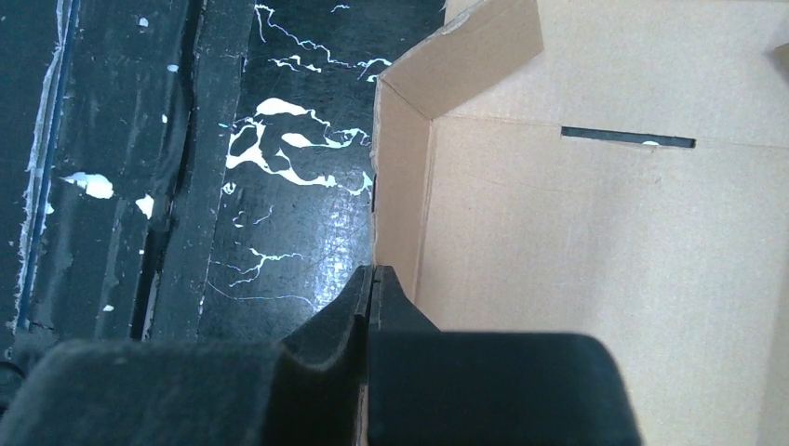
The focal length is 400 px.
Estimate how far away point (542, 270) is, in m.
0.192
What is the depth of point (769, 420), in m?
0.181
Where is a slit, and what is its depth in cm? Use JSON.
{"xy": [604, 135], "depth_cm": 18.9}
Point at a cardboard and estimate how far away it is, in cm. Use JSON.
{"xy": [607, 239], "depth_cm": 18.9}
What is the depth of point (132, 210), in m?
0.215
